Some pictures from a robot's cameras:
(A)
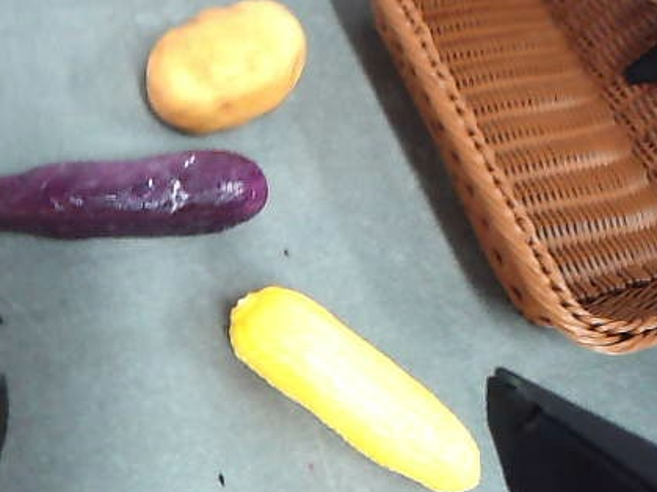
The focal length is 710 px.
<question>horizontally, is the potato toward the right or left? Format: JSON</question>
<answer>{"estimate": "left"}</answer>
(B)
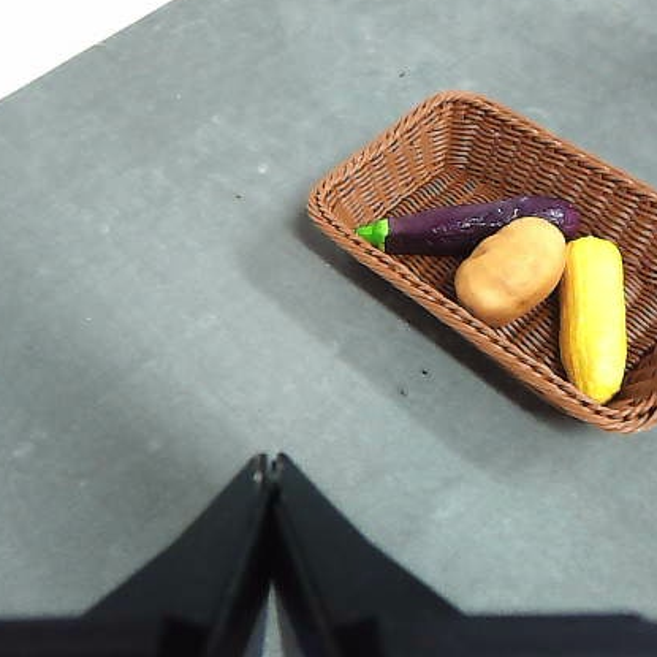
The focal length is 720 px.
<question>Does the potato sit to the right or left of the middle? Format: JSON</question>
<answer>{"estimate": "right"}</answer>
